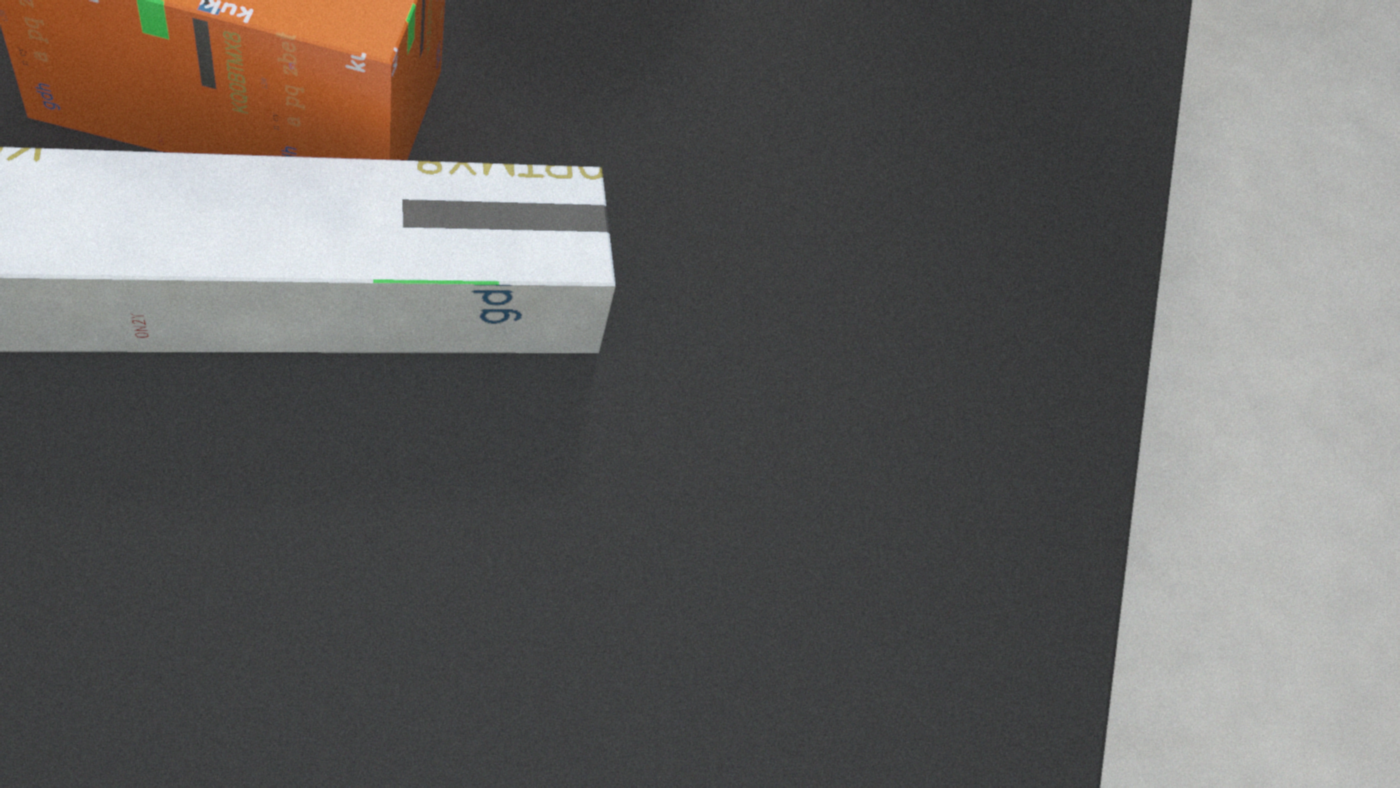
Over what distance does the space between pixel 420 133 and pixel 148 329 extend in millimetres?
123

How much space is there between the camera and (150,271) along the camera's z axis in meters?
0.39

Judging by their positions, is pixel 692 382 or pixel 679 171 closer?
pixel 692 382

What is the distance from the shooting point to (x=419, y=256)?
0.41 m

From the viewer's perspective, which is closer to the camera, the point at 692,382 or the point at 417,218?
the point at 417,218

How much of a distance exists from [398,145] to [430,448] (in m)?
0.10

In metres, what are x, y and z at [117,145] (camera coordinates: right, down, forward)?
(-0.192, -0.082, 0.461)

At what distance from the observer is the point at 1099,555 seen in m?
0.45

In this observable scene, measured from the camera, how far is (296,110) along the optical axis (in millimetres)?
435

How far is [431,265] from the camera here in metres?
0.41

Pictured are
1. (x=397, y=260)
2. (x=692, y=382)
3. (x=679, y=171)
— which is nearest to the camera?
(x=397, y=260)

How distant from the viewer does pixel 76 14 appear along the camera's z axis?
0.42m

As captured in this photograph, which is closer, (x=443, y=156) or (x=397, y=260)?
(x=397, y=260)

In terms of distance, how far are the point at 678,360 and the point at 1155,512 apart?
2.869ft

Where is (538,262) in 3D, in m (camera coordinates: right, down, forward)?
(-0.049, -0.040, 0.422)

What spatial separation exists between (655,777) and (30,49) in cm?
29.1

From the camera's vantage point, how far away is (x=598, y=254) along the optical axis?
0.43 m

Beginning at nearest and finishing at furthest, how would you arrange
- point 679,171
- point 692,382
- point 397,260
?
point 397,260
point 692,382
point 679,171

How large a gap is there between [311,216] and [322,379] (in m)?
0.05

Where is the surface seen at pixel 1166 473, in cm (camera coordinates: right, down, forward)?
(41.7, 7.1, 125.1)

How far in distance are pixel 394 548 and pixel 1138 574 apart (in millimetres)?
915

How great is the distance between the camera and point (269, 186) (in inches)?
16.41

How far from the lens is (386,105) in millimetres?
427
